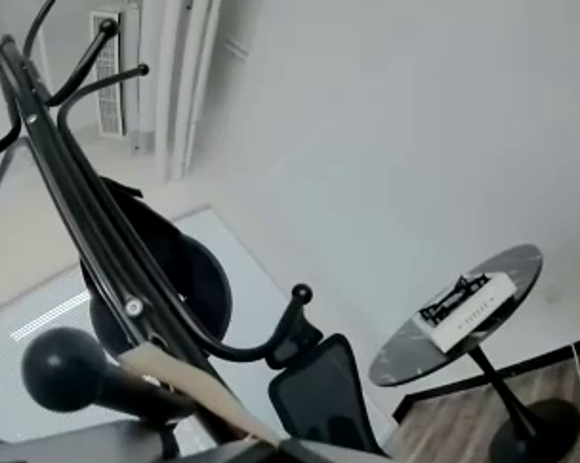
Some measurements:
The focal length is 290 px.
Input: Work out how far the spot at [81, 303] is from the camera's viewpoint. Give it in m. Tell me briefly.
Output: I'd say 1.55 meters.
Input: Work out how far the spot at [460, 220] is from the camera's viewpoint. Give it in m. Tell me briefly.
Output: I'd say 1.33 meters.
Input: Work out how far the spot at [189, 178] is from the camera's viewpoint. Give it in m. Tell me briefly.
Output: I'd say 2.54 meters.
